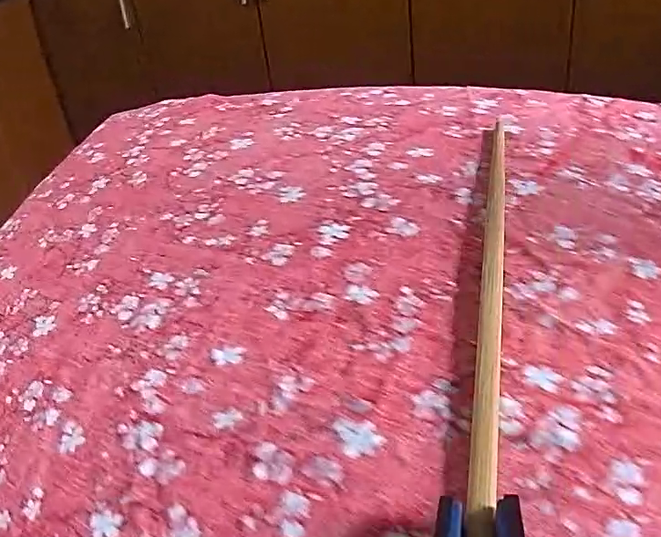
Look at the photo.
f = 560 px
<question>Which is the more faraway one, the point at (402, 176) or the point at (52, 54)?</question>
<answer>the point at (52, 54)</answer>
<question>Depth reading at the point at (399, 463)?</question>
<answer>13.5 cm</answer>
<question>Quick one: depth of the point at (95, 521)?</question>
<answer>13.8 cm</answer>
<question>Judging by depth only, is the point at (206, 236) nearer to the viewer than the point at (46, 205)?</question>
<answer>yes</answer>
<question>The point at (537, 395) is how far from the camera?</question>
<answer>14.2 cm</answer>
